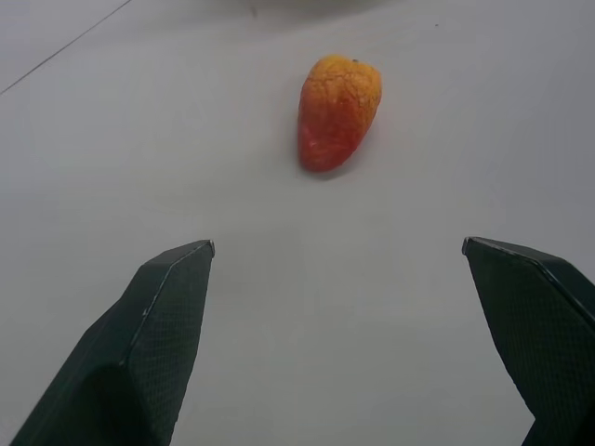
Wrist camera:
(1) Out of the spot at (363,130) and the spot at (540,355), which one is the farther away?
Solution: spot at (363,130)
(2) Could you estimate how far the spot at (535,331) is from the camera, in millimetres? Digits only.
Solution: 72
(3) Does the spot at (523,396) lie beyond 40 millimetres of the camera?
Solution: Yes
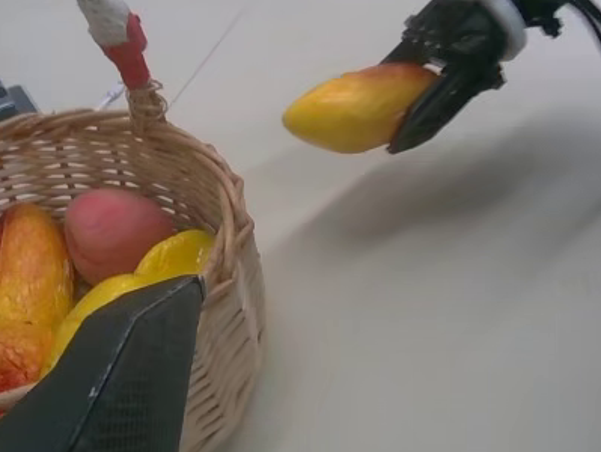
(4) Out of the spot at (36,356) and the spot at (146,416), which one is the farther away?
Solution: spot at (36,356)
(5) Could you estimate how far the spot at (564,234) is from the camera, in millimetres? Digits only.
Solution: 372
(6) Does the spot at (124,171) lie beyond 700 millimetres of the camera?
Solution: No
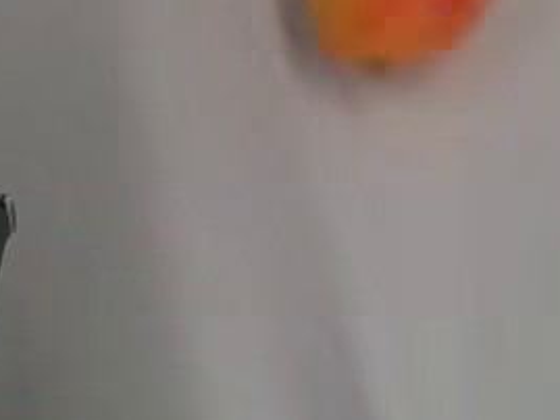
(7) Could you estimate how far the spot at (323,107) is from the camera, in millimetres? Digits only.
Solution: 232
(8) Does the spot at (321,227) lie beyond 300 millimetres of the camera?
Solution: No
